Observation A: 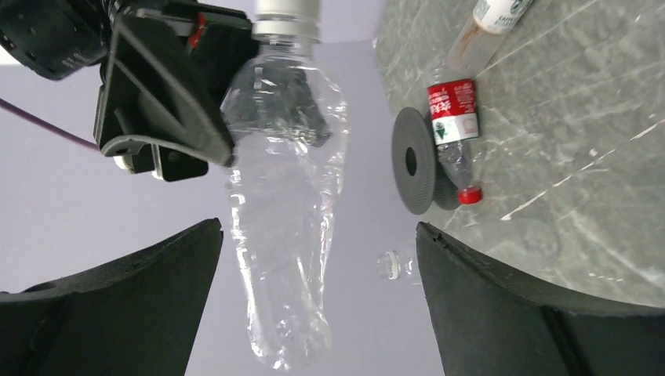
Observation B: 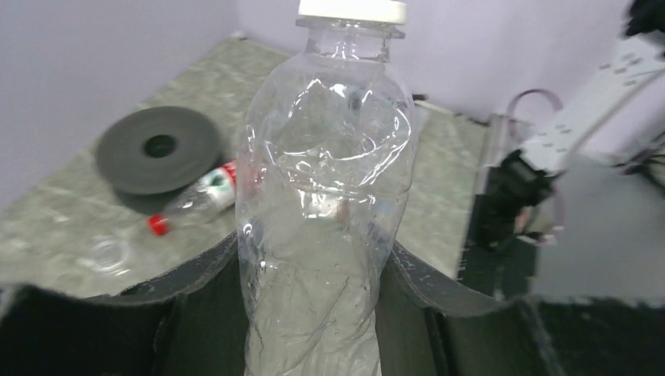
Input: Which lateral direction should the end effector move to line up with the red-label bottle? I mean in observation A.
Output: right
